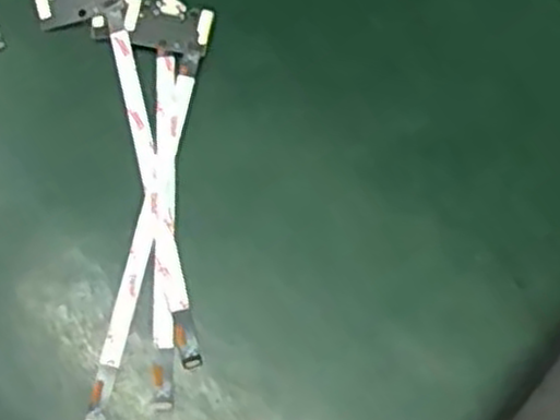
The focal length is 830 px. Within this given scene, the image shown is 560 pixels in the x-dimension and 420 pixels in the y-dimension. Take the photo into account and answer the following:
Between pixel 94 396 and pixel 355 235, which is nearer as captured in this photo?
pixel 94 396

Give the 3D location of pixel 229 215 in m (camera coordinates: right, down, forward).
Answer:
(-0.020, 0.002, 0.328)

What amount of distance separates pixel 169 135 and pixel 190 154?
12 mm

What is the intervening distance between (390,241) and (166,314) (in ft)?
0.305

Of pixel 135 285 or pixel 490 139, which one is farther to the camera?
pixel 490 139

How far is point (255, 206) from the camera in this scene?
0.332 m

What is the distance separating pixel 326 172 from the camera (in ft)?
1.116

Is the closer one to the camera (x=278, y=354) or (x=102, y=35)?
(x=278, y=354)

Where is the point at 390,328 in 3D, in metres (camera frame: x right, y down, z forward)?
(0.041, 0.045, 0.315)

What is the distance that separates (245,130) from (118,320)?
0.094m

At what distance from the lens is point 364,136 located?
34.7 cm

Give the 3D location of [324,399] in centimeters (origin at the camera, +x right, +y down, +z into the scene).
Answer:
(1.6, 6.9, 30.0)

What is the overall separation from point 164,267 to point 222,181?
43 mm

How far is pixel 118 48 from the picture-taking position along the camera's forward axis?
0.348 metres

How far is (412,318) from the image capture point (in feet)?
1.041

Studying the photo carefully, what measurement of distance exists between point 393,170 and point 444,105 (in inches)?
1.44

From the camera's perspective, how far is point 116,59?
1.136 feet

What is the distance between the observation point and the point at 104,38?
1.151 feet

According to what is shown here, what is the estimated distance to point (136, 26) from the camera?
1.154 feet

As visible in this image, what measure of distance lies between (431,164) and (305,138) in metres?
0.052

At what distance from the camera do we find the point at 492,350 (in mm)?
310
